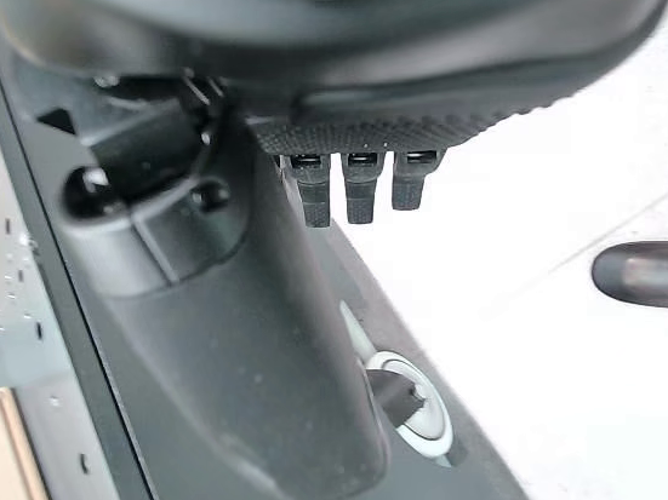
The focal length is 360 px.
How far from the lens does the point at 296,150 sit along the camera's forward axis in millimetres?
83

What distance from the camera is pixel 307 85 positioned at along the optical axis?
2.06 inches

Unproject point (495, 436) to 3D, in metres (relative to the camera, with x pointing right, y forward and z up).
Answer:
(0.199, 0.452, -0.231)

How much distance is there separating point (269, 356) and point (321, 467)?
1.57 inches

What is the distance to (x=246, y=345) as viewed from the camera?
0.065 meters

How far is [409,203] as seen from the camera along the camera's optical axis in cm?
16.5

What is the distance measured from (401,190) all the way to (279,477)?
115mm

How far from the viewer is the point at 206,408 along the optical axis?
0.068 metres

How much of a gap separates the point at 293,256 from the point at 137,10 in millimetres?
43

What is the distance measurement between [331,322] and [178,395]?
0.117 ft

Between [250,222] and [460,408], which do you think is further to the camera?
[460,408]

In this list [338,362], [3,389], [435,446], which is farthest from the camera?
[435,446]

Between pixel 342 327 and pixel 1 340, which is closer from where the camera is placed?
pixel 342 327

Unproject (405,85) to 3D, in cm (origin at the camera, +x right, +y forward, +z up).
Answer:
(1.0, 5.2, 2.3)

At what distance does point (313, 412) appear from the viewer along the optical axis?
0.080m

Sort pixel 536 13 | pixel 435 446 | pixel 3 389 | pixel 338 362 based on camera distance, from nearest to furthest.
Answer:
pixel 536 13 → pixel 338 362 → pixel 3 389 → pixel 435 446

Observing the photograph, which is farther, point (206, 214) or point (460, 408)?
point (460, 408)

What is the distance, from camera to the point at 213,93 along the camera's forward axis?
5.3 cm

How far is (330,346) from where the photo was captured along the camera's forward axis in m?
0.082

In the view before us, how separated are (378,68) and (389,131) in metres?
0.023

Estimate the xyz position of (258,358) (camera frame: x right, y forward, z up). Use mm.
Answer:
(-14, 67, -21)

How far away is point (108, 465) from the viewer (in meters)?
0.212

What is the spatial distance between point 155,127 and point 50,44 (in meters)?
0.015
